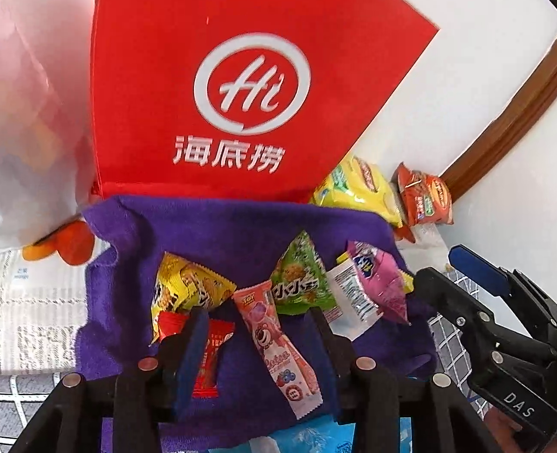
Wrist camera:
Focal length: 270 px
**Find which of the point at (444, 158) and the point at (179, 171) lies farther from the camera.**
point at (444, 158)

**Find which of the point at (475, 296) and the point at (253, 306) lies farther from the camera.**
point at (475, 296)

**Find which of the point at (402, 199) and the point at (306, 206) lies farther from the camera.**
point at (402, 199)

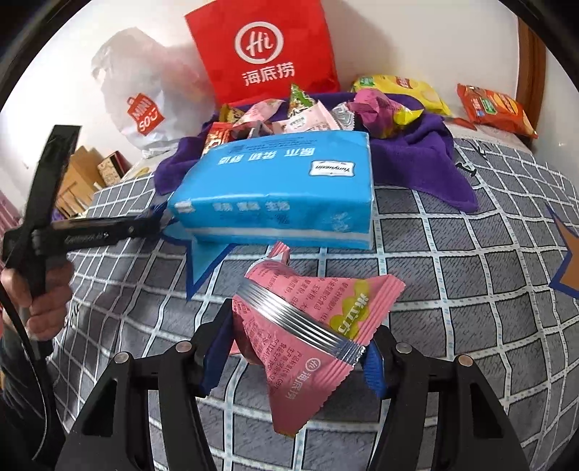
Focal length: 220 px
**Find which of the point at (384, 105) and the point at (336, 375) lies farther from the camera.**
point at (384, 105)

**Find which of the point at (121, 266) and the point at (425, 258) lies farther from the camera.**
point at (121, 266)

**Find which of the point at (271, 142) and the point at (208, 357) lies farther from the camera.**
point at (271, 142)

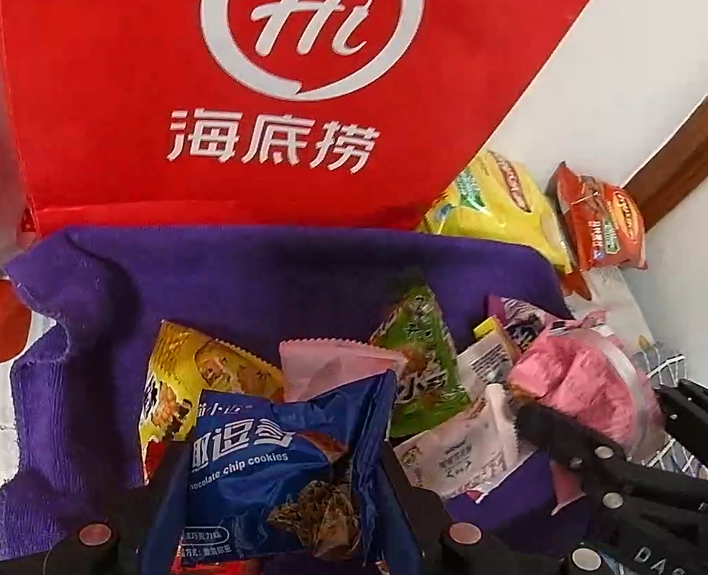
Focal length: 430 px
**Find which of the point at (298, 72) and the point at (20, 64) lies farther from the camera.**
point at (298, 72)

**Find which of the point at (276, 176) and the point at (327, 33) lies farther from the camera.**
point at (276, 176)

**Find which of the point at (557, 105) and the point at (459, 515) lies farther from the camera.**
point at (557, 105)

